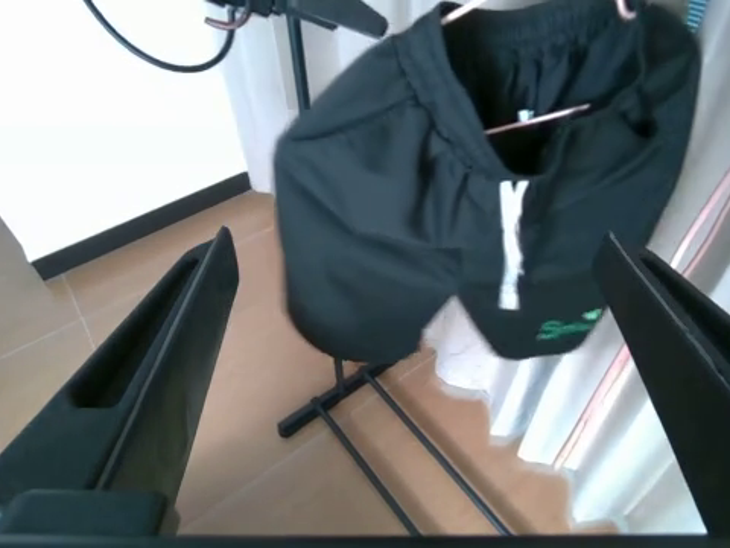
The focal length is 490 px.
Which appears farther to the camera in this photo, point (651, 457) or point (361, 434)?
point (361, 434)

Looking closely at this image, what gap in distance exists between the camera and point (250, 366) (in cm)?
147.1

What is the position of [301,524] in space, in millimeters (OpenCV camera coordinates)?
(-150, 593, 1148)

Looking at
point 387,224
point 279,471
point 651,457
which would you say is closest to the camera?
point 387,224

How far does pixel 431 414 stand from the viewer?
1.343m

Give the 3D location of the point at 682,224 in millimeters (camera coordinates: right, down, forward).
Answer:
(414, -65, 616)

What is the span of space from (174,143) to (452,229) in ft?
4.937

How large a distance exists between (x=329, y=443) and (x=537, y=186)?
1.015 m

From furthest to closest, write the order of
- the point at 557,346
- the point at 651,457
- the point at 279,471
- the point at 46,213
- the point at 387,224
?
the point at 46,213 → the point at 279,471 → the point at 651,457 → the point at 557,346 → the point at 387,224

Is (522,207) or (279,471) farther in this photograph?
(279,471)

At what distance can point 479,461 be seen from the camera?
1.240 m

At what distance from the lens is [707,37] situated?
0.488m

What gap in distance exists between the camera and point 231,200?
2042 millimetres

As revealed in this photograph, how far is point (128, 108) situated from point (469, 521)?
156.3 cm

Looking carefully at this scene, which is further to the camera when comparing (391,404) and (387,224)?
(391,404)

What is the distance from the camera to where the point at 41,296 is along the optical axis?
1.635m

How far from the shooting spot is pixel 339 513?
116.4 centimetres

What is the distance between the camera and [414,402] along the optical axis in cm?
137.1

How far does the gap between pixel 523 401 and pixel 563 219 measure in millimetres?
680

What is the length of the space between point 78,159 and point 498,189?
152.7 centimetres

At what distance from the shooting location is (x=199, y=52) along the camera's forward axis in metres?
1.622

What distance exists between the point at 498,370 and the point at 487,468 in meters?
0.255

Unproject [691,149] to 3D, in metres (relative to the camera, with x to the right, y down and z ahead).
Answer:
(0.385, -0.147, 0.556)
